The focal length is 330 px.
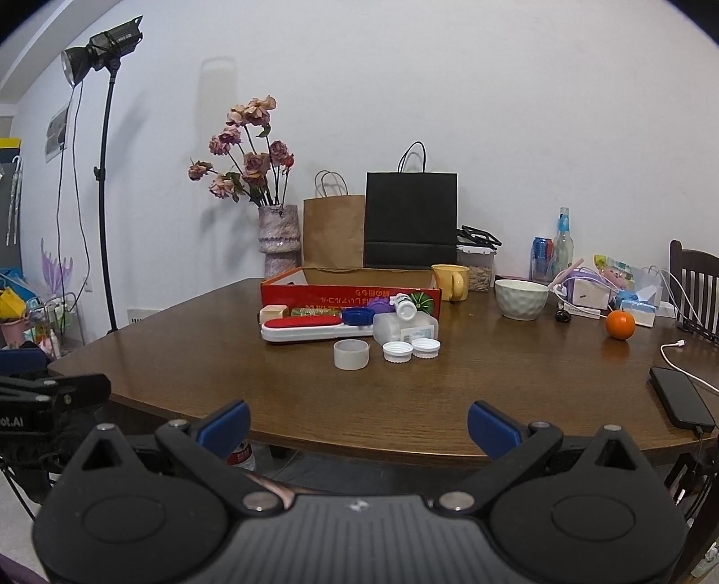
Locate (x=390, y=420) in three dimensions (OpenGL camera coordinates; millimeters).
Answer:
(28, -93, -318)

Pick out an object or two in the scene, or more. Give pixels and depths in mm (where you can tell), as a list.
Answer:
- phone (680, 397)
- clear plastic container (405, 327)
- white bowl (521, 298): 603 mm
- yellow mug (451, 280): 758 mm
- red cardboard box (350, 294): 585 mm
- white cup-like cap (351, 354): 421 mm

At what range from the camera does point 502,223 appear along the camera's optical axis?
0.919 meters

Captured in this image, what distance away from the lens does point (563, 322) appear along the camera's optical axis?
2.022 feet

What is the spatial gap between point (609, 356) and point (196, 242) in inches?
52.49

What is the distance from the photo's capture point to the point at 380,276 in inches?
31.36

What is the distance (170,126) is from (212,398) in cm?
129.8

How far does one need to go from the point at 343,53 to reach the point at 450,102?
400 mm

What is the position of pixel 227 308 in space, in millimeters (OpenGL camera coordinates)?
(-305, 36, -719)

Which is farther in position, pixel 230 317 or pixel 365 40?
pixel 365 40

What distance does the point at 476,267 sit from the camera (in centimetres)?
88.1

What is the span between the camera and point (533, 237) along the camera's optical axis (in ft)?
2.971

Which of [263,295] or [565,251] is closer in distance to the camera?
[263,295]

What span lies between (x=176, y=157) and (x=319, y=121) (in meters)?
0.626

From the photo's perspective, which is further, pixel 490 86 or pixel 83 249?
pixel 83 249

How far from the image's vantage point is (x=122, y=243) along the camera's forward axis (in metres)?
1.256

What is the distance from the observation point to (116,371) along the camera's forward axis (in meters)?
0.395

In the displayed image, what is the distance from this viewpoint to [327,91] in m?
0.899
